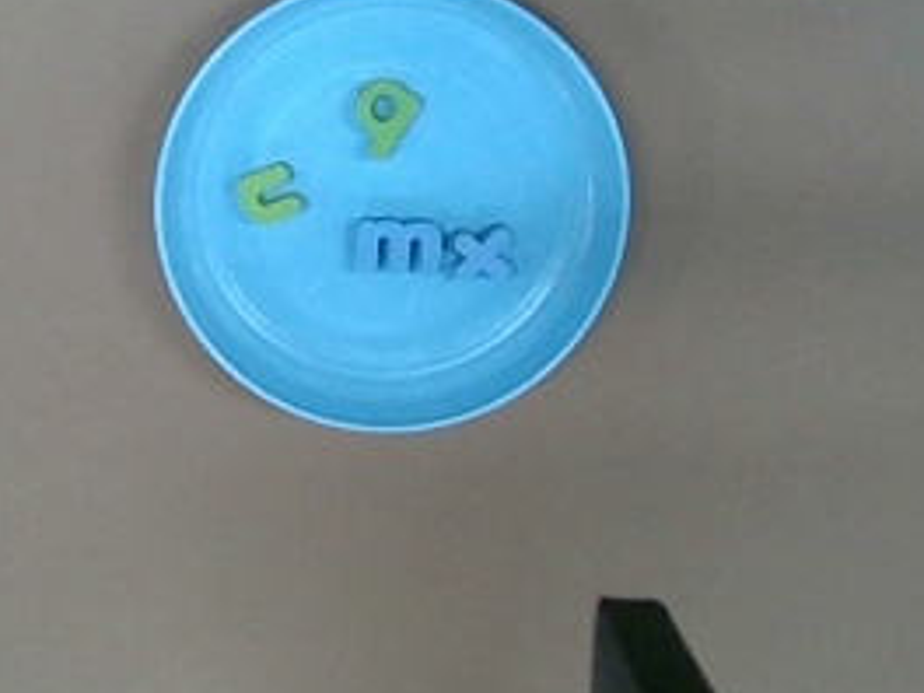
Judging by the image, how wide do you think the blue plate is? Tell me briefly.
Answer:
Looks like 7.9in.
